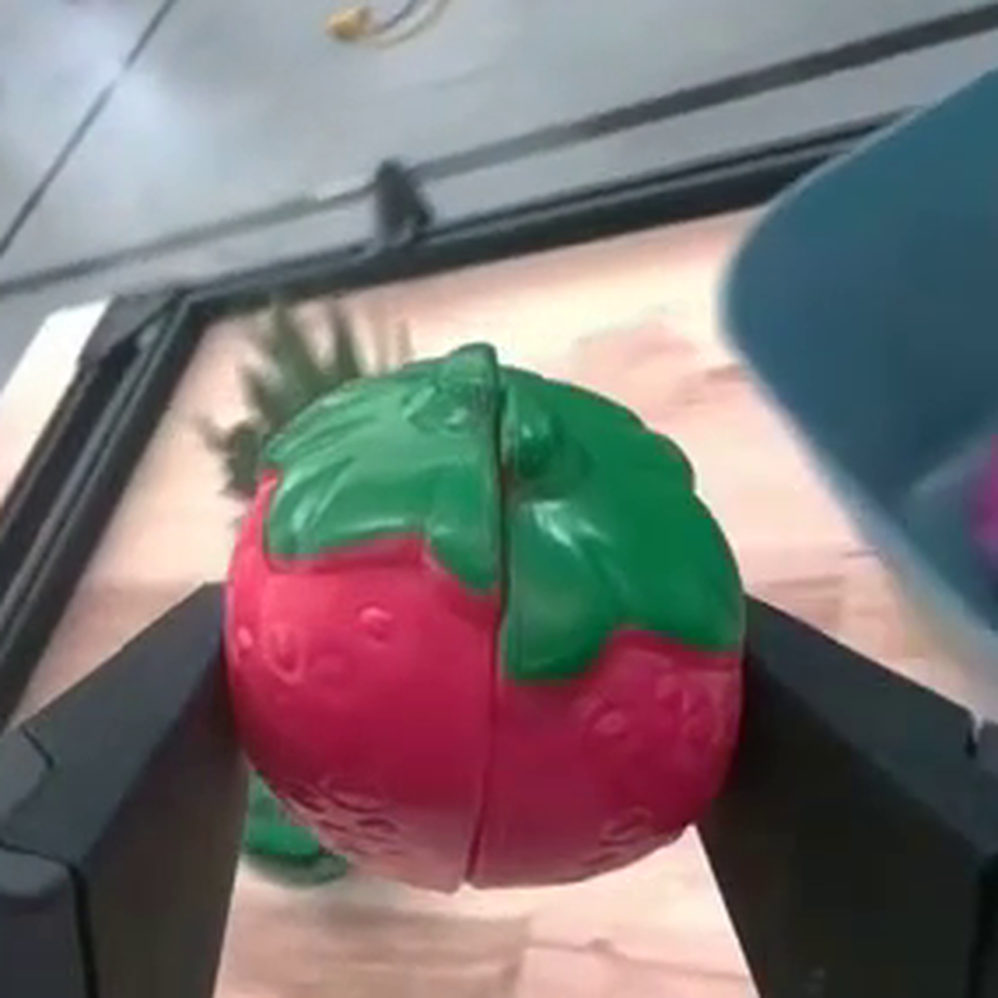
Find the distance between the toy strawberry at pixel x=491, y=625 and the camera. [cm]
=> 7.8 centimetres.
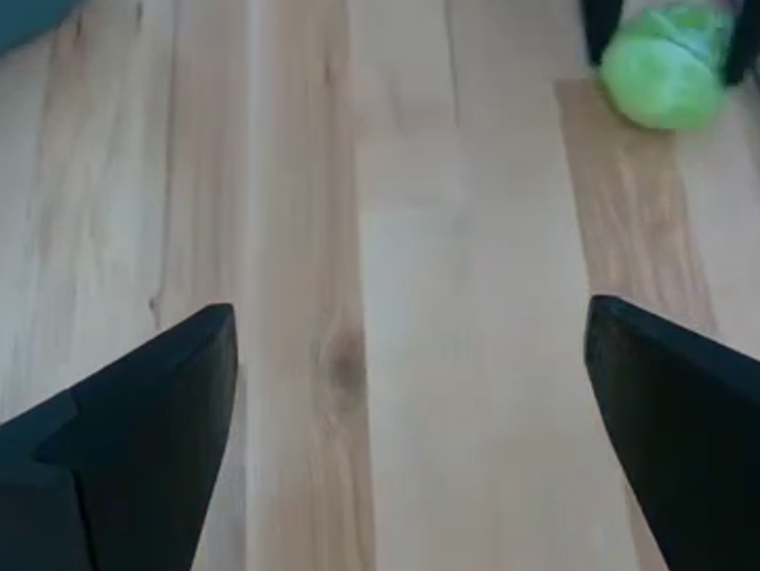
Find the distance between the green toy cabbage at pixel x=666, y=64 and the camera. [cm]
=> 26.2 centimetres.
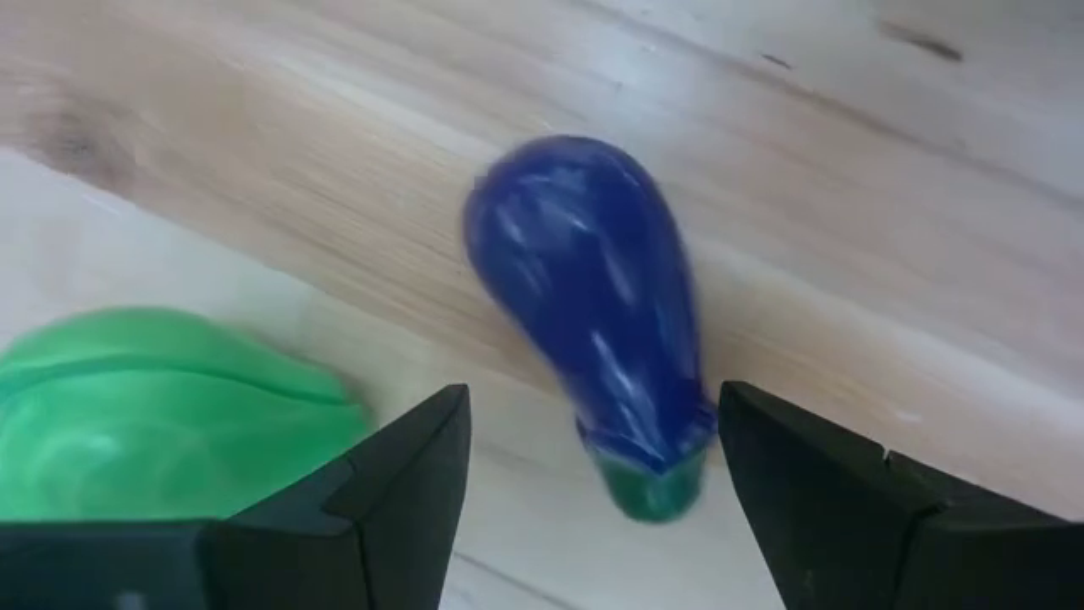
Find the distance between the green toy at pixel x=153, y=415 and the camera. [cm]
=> 8.6 centimetres.
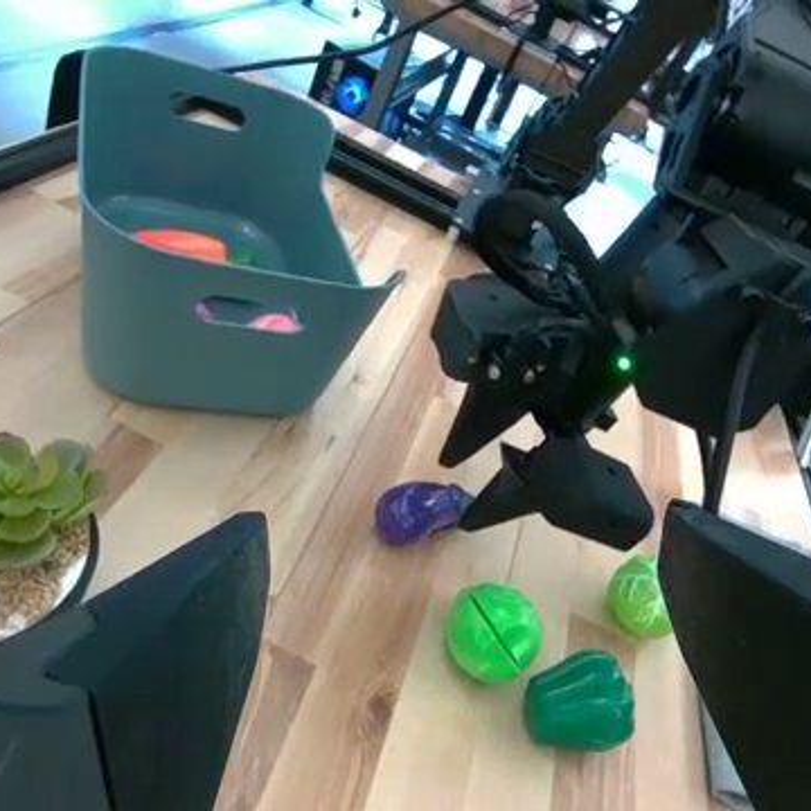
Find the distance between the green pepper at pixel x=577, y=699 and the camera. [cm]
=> 36.5 centimetres.
